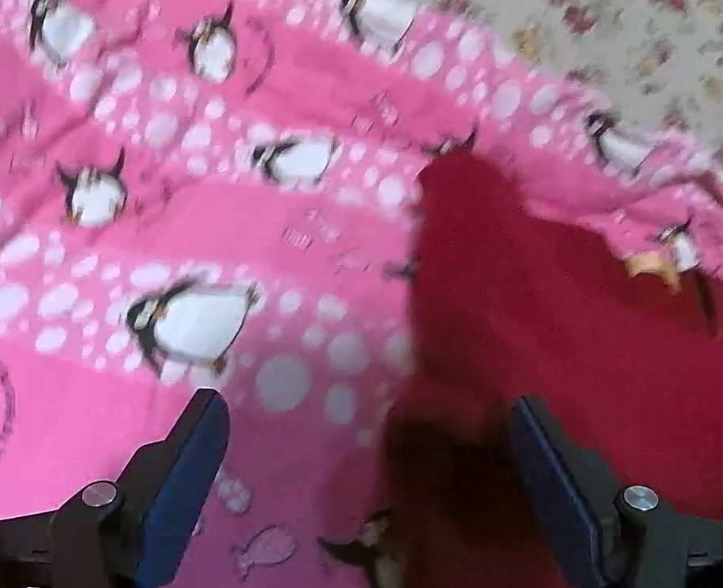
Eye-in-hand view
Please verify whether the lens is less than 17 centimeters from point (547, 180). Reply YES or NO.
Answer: NO
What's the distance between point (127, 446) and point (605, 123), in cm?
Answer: Roughly 32.1 centimeters
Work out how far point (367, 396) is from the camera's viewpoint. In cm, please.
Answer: Roughly 17.7 centimeters
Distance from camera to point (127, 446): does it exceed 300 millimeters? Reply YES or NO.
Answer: NO
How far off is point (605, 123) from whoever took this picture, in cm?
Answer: Roughly 28.0 centimeters
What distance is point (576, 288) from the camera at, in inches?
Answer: Roughly 9.9 inches
